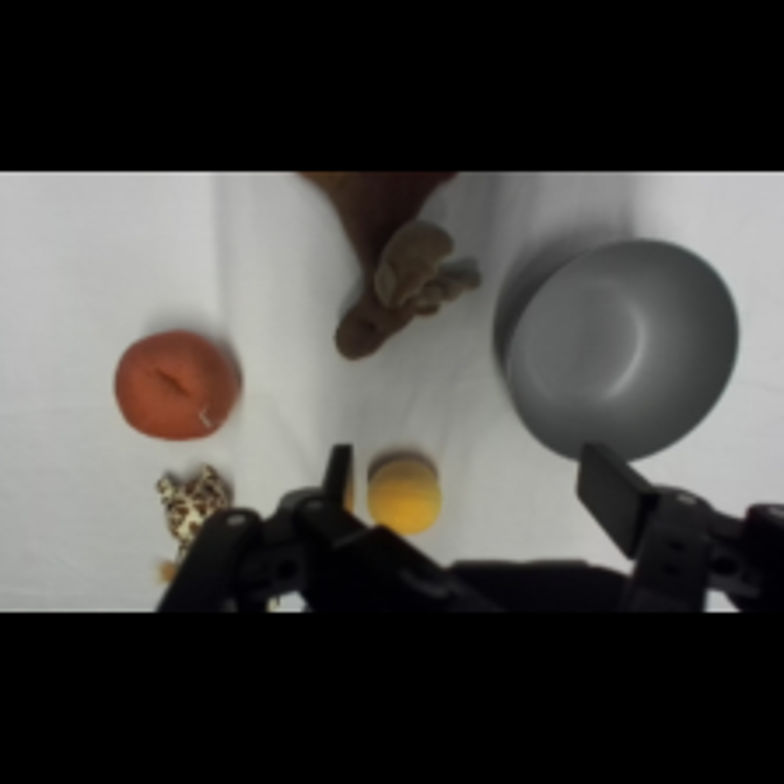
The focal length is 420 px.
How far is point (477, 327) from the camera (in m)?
0.378
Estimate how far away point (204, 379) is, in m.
0.334
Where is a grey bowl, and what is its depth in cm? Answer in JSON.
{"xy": [628, 348], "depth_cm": 37.9}
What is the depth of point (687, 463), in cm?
42.2
